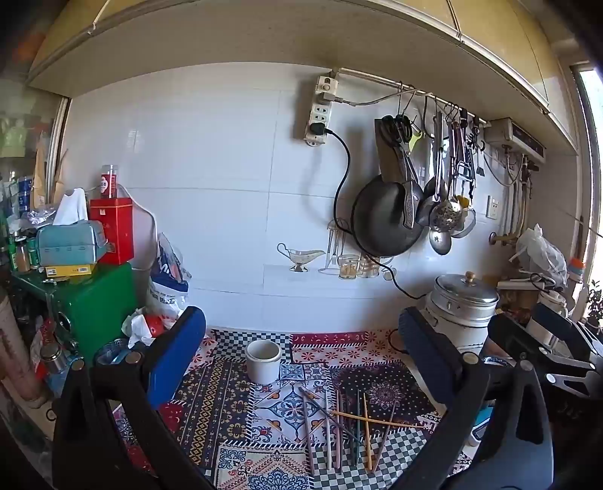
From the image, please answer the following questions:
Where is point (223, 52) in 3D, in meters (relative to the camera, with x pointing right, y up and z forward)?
(-0.209, 0.508, 0.435)

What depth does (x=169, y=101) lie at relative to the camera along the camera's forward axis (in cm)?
50.3

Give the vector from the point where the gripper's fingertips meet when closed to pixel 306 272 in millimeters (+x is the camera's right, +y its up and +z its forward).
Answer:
(12, -51, 527)

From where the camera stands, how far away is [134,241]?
1.911 ft

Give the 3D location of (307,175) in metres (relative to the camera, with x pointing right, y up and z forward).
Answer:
(0.015, 0.179, 0.597)

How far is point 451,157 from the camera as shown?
0.52 meters

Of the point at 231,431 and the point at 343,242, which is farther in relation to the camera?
the point at 343,242

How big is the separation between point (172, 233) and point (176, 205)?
0.277ft

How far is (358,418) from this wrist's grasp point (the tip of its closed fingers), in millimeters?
476

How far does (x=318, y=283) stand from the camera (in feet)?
2.19

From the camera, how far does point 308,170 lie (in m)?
0.59

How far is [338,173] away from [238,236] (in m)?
0.32

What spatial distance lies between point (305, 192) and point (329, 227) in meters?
0.12

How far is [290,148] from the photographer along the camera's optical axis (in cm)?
57.7

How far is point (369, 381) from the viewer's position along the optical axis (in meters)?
0.54

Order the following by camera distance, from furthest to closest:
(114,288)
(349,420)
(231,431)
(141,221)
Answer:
1. (141,221)
2. (114,288)
3. (349,420)
4. (231,431)

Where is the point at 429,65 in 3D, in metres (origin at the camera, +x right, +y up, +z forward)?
(0.316, 0.439, 0.382)

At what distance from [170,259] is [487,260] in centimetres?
111.1

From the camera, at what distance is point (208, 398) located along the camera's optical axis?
1.396ft

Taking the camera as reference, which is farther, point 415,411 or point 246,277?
point 246,277

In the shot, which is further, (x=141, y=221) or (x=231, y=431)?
(x=141, y=221)

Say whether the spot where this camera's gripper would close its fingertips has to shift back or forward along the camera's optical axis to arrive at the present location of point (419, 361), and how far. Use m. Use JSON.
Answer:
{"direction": "back", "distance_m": 0.047}

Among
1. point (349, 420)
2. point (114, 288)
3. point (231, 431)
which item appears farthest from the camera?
point (114, 288)

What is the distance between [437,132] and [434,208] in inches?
8.57

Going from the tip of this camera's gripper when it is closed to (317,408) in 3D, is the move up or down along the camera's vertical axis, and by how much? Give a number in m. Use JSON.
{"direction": "down", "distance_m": 0.359}

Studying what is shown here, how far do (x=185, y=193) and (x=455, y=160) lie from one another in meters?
0.77

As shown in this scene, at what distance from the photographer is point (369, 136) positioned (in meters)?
0.58
